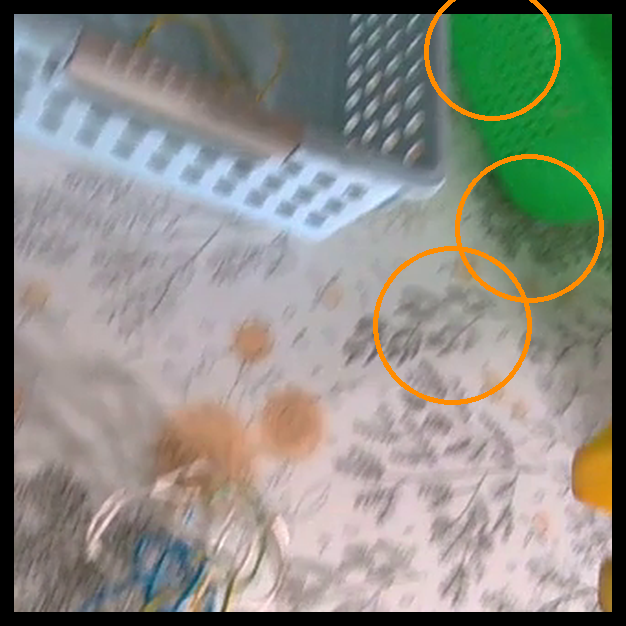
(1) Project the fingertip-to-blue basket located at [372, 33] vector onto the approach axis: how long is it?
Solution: 30.2 cm
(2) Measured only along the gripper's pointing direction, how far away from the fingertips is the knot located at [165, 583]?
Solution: 10.5 cm
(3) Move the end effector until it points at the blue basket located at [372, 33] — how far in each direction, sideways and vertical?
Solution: right 4.5 cm and up 1.5 cm
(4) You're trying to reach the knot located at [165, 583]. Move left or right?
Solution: left
